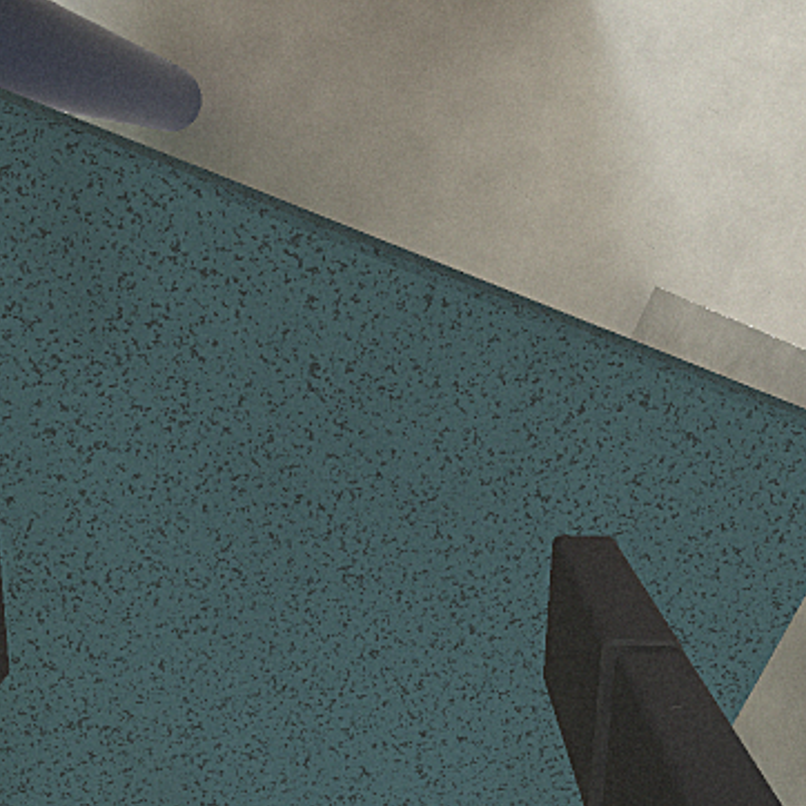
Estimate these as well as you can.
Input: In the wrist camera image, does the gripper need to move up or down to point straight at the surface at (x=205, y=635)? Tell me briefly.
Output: Needs to go down.
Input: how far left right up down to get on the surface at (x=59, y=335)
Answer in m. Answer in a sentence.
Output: Slide 0.054 m left and 0.034 m up.
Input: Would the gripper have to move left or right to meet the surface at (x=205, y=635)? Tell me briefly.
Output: The surface at (x=205, y=635)? left.
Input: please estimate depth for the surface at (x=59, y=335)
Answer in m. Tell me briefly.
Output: Close to 0.162 m.
